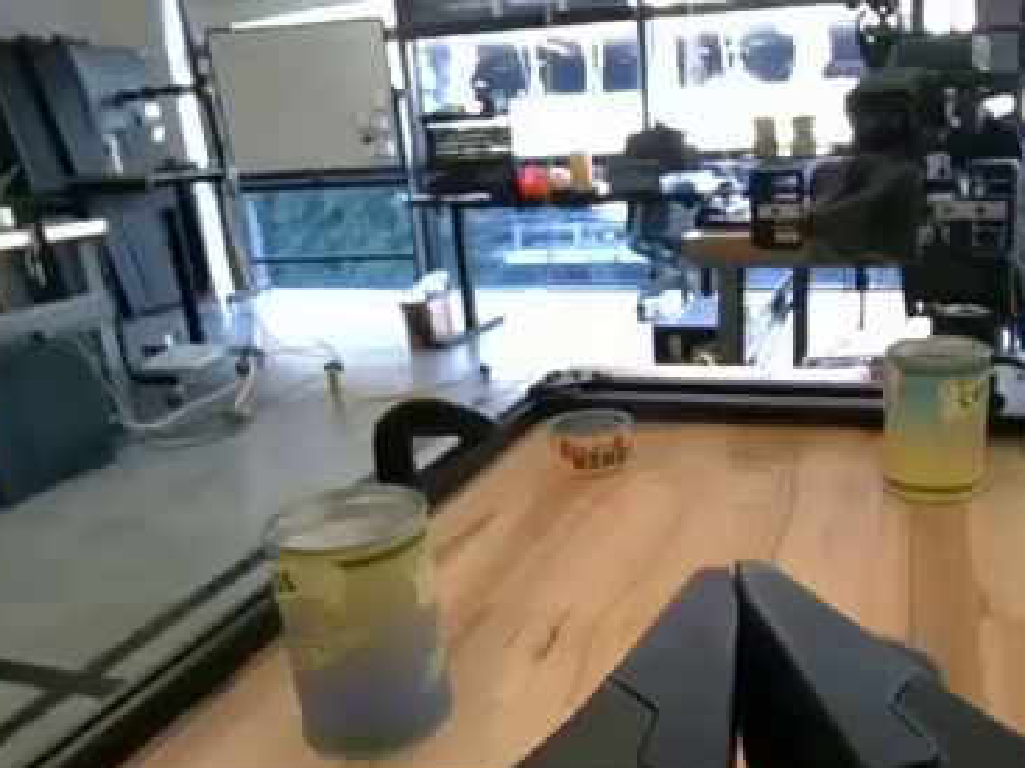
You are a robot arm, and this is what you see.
Question: would the can at <347, 545> be more than 2.9 cm across
Answer: Yep.

Question: Estimate the physical length of the can at <347, 545> from the picture. Round it.
Answer: About 11 cm.

